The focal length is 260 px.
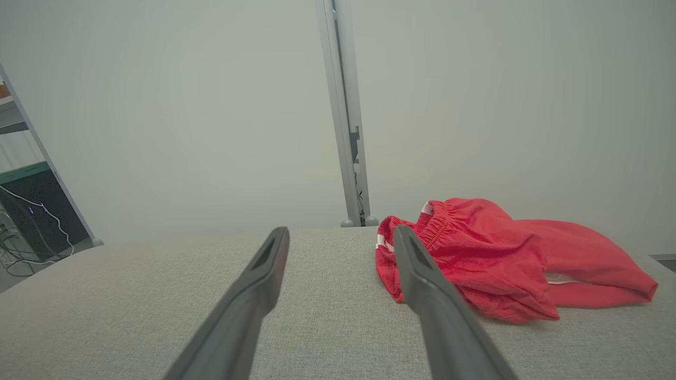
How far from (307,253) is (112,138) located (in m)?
0.760

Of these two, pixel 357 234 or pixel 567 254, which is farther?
pixel 357 234

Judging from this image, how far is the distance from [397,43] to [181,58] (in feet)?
1.756

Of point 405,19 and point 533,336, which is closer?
point 533,336

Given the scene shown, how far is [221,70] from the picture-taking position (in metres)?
0.649

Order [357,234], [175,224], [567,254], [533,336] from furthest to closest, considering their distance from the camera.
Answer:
[175,224]
[357,234]
[567,254]
[533,336]

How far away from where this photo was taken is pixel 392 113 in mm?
642

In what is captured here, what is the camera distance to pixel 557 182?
64.1 cm

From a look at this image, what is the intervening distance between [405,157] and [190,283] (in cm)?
54.1

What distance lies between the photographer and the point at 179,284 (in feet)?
1.200

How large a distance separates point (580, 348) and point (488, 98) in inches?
21.24

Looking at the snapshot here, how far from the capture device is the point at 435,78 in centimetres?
59.7

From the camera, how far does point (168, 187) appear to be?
0.794 m

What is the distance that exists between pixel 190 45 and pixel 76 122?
0.459 meters

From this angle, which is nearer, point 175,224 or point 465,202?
point 465,202

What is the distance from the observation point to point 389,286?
0.938ft

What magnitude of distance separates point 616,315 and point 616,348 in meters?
0.042

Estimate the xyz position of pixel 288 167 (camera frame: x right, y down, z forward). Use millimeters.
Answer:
(-137, -58, 724)

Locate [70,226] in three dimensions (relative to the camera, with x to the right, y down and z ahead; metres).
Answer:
(-1.190, 0.169, 1.106)

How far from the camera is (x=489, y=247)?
24.6 centimetres

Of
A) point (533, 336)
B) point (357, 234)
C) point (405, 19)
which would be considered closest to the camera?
point (533, 336)

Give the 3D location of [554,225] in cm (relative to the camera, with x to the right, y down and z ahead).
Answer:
(28.5, 4.9, 33.5)

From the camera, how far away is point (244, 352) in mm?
63
